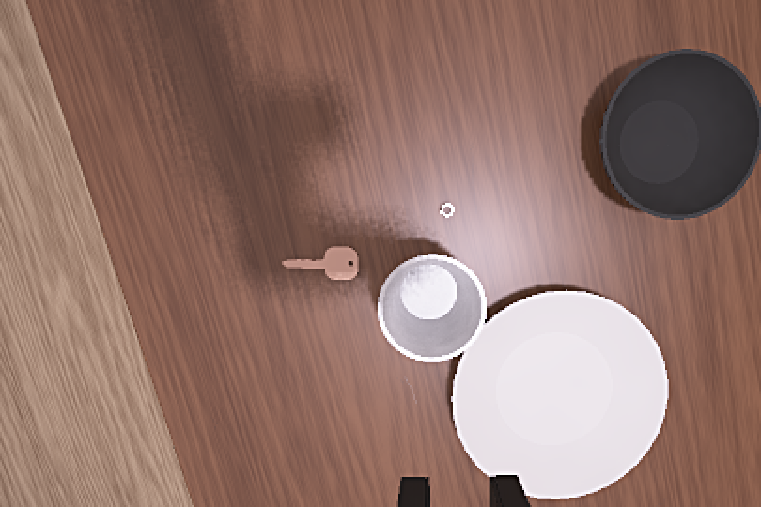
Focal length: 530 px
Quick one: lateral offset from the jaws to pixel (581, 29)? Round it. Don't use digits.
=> right by twelve centimetres
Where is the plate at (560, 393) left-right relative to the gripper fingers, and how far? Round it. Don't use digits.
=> right by eleven centimetres
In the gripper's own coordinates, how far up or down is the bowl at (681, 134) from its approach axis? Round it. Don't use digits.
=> up by eleven centimetres
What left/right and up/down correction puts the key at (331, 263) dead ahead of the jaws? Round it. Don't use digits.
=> left by eight centimetres, up by one centimetre
